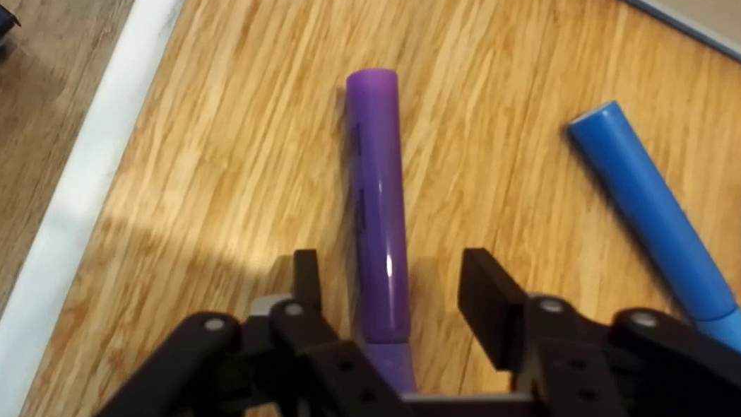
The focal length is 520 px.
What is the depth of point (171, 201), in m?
0.174
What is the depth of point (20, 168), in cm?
89.6
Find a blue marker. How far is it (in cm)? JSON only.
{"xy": [653, 208], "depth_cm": 20.0}
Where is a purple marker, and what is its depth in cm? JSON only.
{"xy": [381, 208], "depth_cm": 17.3}
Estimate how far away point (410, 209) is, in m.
0.193
